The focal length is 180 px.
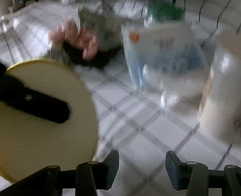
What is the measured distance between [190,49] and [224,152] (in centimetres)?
16.6

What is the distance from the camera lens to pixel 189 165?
88 millimetres

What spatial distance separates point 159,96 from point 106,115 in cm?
7.5

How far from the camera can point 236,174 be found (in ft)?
0.229

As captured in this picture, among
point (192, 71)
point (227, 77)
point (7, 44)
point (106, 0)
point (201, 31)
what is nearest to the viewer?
point (227, 77)

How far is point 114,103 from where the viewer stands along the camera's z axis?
0.779 ft

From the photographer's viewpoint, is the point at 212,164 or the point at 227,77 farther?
the point at 212,164

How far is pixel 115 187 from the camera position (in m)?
0.157

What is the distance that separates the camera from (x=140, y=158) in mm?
178

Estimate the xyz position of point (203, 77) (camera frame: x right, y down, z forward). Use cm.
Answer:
(11.6, -3.1, 24.0)

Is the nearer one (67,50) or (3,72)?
(3,72)

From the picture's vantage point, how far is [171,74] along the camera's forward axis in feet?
0.820

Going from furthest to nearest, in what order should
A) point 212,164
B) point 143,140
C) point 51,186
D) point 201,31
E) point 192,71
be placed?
point 201,31, point 192,71, point 143,140, point 212,164, point 51,186

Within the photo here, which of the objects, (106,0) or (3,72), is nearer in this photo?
(3,72)

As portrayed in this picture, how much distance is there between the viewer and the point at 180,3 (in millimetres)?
366

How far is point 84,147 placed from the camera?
15.8 centimetres

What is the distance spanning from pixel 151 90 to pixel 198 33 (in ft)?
0.615

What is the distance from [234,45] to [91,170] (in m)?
0.163

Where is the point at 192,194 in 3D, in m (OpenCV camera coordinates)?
(0.027, 0.037, 0.060)

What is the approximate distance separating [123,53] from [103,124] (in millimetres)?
162

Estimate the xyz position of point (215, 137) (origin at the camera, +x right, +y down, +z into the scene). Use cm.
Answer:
(10.7, 4.4, 18.5)

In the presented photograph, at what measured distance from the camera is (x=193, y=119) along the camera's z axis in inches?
8.19
